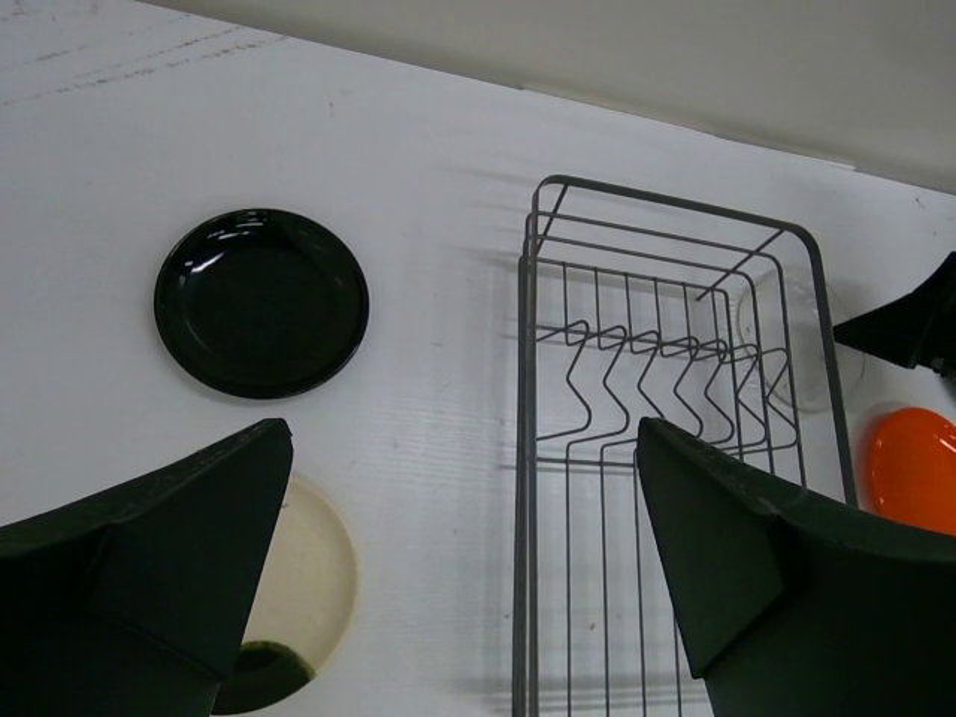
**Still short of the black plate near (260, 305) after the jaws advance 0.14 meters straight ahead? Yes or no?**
Yes.

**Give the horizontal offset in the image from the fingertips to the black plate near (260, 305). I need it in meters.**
The arm's lateral step to align the jaws with the black plate near (260, 305) is 0.161 meters to the left.

